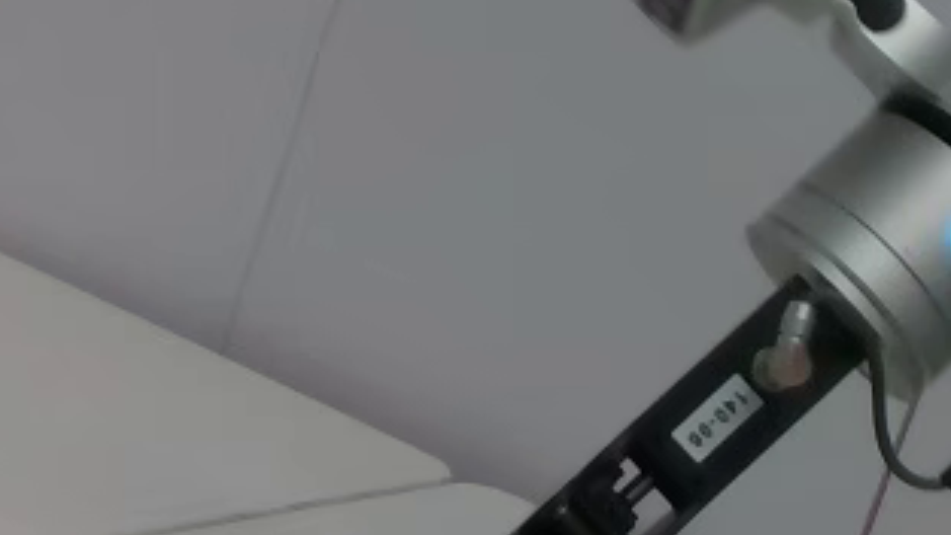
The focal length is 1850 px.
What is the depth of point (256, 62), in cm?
104.0
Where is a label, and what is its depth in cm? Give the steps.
Position in the image: (718, 417)
Endpoints: (685, 451), (749, 386)
Span in pixels = sqrt((749 - 685)**2 + (451 - 386)**2) = 91 px
Actual span ~ 2.5 cm
Depth = focal length * actual span / span in pixels = 1850 * 2.5 / 91 = 50.8 cm
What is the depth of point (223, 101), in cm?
104.8
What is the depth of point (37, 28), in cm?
109.4
